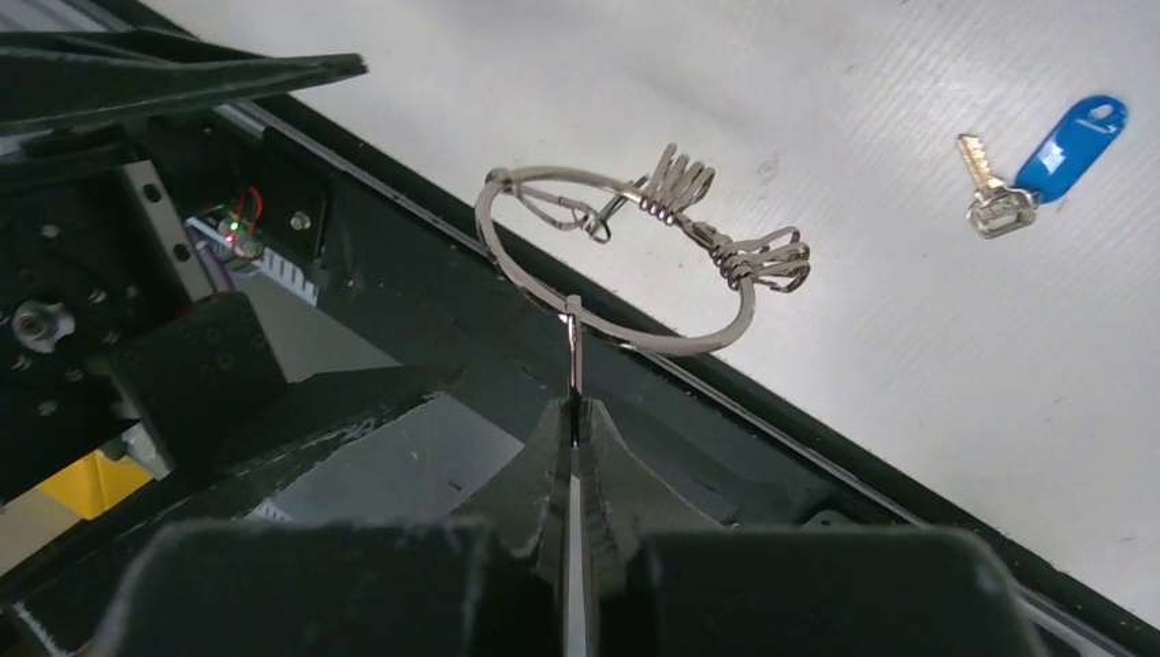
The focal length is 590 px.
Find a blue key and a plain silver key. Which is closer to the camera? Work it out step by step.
Blue key: at (1093, 122), depth ≈ 25.2 cm
Plain silver key: at (1004, 205), depth ≈ 27.8 cm
Depths: 25.2 < 27.8
Closer: blue key
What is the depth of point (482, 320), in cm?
43.3
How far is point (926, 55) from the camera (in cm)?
26.2
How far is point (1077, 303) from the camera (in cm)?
28.9
